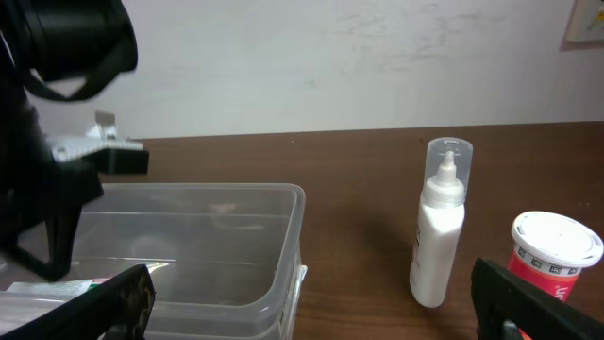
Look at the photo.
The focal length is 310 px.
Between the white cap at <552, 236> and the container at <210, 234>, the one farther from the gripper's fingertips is the container.
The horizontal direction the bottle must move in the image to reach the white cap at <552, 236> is right.
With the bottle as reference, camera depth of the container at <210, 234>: farther.
